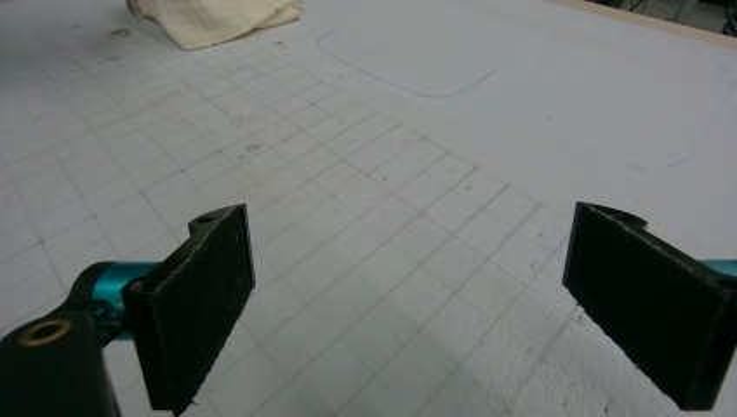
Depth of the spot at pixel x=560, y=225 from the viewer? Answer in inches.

about 7.1 inches

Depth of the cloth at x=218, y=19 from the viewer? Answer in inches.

about 13.0 inches

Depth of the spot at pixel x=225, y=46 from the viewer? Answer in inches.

about 12.8 inches

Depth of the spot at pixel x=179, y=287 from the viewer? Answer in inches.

about 2.6 inches

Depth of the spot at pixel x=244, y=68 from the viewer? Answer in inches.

about 11.6 inches

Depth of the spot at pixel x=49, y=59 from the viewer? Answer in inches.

about 12.3 inches

